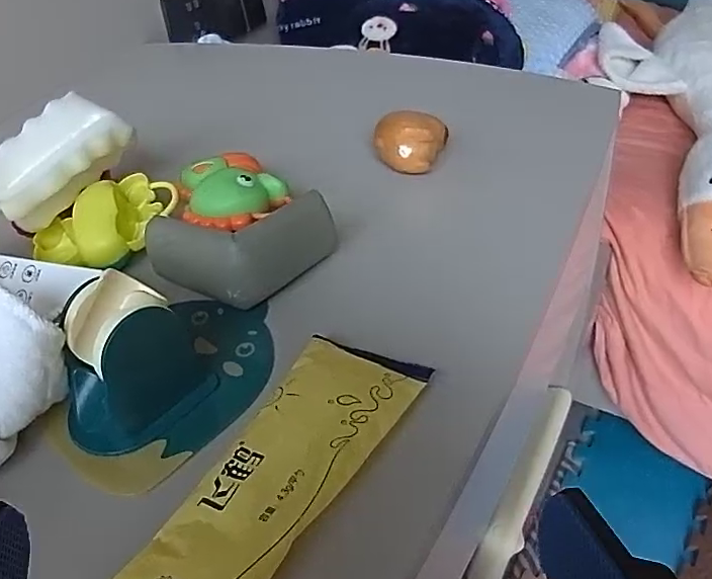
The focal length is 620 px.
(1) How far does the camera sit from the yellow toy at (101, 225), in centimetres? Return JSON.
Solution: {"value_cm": 27}
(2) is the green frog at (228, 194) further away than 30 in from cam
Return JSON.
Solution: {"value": false}
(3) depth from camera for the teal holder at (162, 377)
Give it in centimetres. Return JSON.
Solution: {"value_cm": 21}
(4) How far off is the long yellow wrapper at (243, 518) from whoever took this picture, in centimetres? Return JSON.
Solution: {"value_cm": 16}
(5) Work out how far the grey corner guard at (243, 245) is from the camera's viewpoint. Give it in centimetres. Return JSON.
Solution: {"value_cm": 24}
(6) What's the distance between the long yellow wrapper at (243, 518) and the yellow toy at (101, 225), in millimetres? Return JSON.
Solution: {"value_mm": 169}
